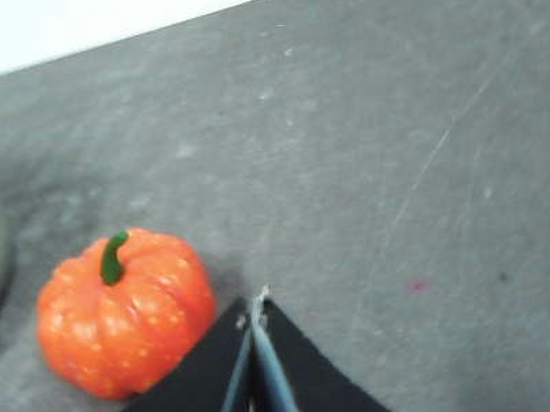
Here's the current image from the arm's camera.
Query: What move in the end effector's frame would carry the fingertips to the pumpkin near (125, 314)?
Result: left by 5.4 centimeters, down by 7.2 centimeters, forward by 11.3 centimeters
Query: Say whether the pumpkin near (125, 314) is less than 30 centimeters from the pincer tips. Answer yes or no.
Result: yes
